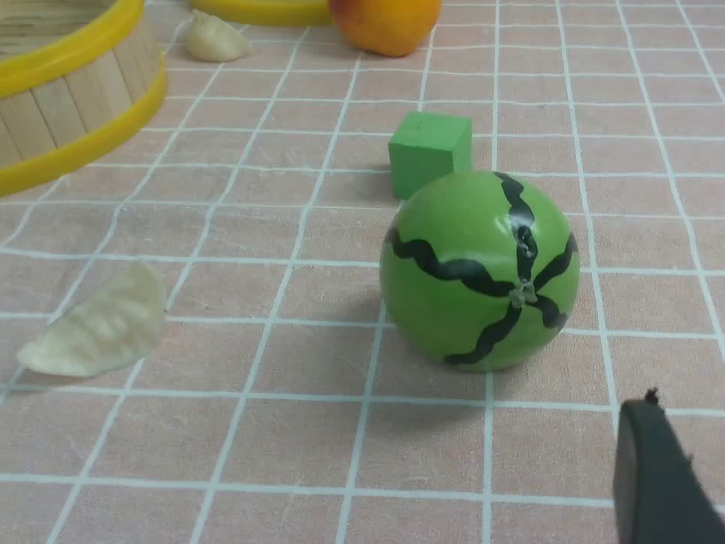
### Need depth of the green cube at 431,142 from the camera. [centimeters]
About 33.7 centimeters from the camera.

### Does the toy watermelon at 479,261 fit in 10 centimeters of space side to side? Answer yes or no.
Yes.

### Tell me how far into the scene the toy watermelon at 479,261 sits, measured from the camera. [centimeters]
Roughly 22.4 centimeters from the viewpoint.

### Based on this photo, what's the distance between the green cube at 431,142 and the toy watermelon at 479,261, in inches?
It's about 5.1 inches.

